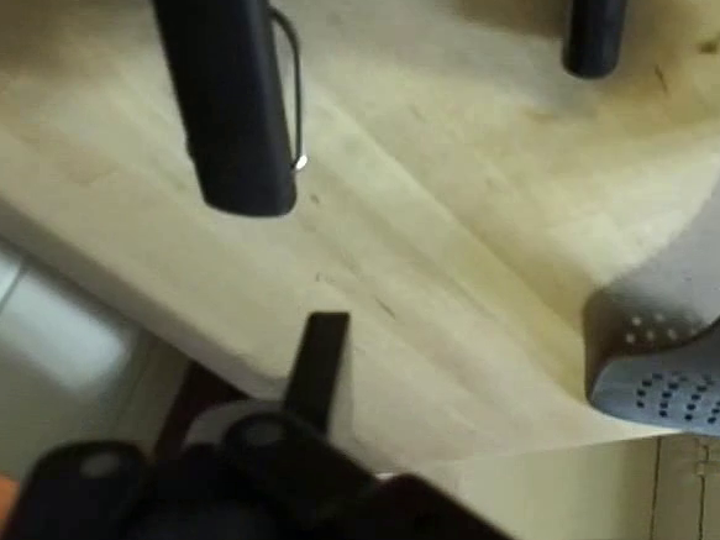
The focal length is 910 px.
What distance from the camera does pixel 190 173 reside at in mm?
312

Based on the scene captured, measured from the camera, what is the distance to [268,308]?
373 millimetres

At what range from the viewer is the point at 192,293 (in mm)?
379

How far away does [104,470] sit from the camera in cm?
10.8

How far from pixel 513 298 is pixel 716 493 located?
564mm

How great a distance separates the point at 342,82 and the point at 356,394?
0.650 feet

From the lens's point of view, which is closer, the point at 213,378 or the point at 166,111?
the point at 166,111

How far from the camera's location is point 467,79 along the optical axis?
0.802 feet

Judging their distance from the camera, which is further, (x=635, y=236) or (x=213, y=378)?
(x=213, y=378)

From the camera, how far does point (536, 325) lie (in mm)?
335

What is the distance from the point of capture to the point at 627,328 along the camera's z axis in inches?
12.63

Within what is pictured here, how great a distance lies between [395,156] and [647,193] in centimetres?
7.6

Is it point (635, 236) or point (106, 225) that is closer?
point (635, 236)

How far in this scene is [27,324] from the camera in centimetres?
43.8

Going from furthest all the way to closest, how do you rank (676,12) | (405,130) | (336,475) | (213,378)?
(213,378)
(405,130)
(676,12)
(336,475)

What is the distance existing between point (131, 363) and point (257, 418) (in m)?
0.368

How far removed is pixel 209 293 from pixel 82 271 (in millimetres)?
56

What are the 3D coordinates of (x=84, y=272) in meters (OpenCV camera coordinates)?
(-0.114, 0.001, 0.386)

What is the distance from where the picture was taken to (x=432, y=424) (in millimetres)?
426

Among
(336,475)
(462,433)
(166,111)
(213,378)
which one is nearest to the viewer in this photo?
(336,475)

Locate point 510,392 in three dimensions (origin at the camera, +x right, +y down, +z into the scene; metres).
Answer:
(0.064, 0.052, 0.383)

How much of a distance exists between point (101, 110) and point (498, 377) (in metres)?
0.186

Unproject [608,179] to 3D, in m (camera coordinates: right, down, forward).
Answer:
(0.073, -0.027, 0.263)
